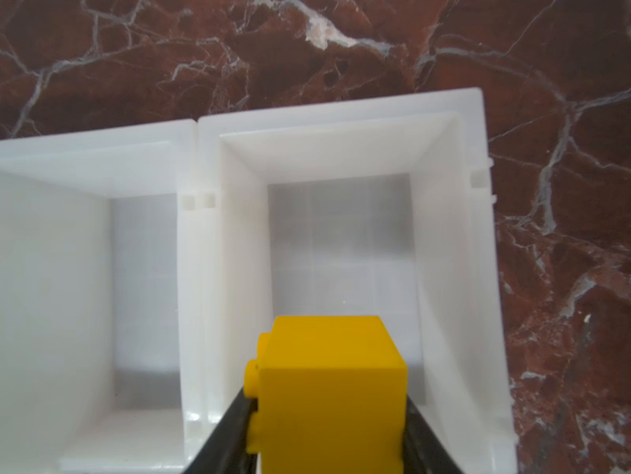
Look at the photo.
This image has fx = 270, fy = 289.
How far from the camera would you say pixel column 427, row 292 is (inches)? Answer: 6.1
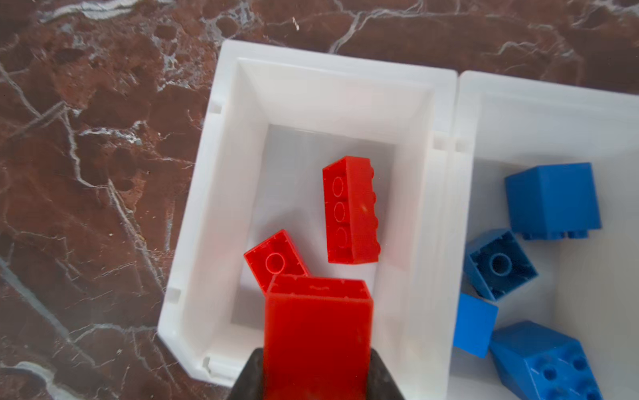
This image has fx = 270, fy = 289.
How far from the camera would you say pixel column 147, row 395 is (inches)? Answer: 7.6
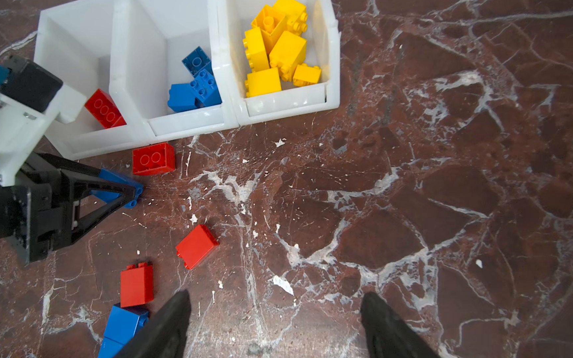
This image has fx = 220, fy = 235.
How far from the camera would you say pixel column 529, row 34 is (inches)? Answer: 11.1
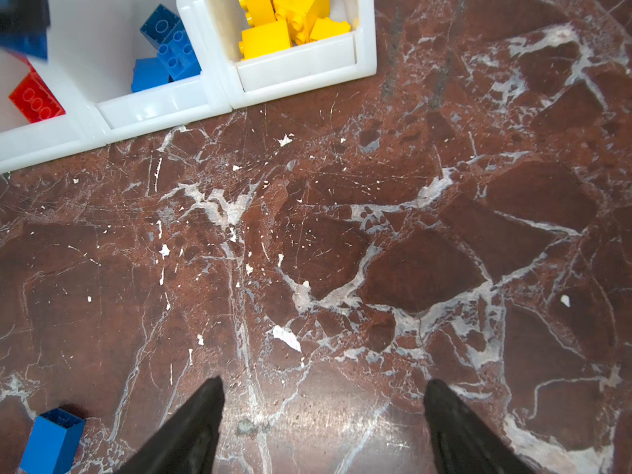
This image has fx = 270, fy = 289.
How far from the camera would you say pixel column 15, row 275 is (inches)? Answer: 10.5
